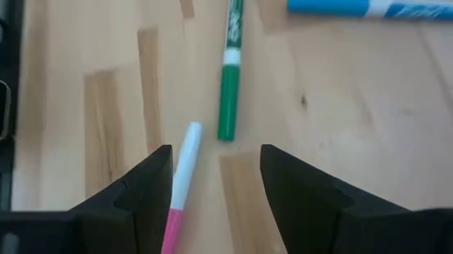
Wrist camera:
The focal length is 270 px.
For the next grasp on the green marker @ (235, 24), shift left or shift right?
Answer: Right.
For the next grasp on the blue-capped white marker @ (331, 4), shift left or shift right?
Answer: Right.
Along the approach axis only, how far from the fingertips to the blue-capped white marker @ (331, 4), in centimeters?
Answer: 8 centimeters.
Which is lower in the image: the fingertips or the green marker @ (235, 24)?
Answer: The fingertips.
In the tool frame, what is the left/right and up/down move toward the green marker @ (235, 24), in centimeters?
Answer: 2 centimeters right and 5 centimeters up.
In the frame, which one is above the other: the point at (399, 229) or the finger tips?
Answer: The finger tips.
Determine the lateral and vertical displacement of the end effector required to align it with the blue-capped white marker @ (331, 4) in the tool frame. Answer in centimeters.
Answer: 8 centimeters right and 6 centimeters up.
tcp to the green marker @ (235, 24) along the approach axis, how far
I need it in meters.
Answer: 0.09 meters.
